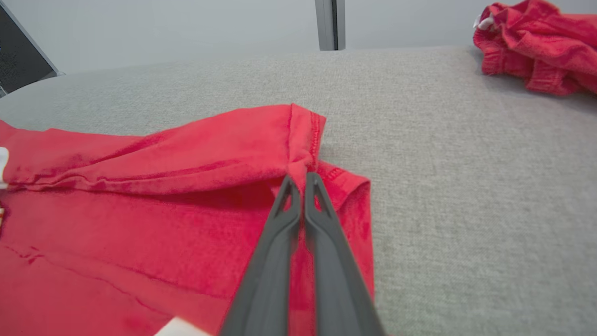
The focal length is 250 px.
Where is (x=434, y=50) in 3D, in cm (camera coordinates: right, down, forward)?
(16.3, -14.2, 28.6)

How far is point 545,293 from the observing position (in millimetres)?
101

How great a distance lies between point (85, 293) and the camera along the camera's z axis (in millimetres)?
125

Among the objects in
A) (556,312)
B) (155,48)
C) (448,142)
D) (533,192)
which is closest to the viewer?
(556,312)

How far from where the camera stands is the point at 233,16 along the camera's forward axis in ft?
1.958

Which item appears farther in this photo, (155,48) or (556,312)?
(155,48)

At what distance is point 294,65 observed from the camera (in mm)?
297

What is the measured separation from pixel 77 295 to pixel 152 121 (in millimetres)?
164

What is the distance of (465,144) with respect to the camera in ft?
0.536

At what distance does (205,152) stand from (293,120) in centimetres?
5.5

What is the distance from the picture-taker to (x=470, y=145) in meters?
0.162

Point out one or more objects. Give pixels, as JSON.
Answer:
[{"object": "red hem", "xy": [311, 138]}]

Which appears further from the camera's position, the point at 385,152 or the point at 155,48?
the point at 155,48

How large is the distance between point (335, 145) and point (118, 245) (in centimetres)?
14.9

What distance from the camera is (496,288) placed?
0.105 meters

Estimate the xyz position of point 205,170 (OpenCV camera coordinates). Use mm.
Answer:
(-52, 1, 136)

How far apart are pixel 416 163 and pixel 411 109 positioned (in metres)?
0.062

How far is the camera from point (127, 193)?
163 mm
